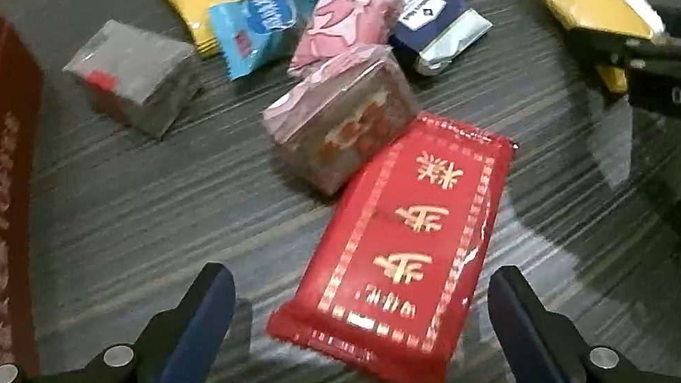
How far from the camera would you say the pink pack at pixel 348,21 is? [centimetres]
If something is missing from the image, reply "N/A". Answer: 15.9 centimetres
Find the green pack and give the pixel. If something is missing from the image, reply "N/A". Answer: N/A
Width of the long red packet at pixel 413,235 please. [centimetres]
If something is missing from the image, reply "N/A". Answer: 5.4 centimetres
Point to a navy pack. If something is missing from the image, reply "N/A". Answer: 427,14
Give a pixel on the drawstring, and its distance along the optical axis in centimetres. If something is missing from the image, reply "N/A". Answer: N/A
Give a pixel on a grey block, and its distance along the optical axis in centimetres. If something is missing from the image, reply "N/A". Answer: 136,83, 15.7 centimetres
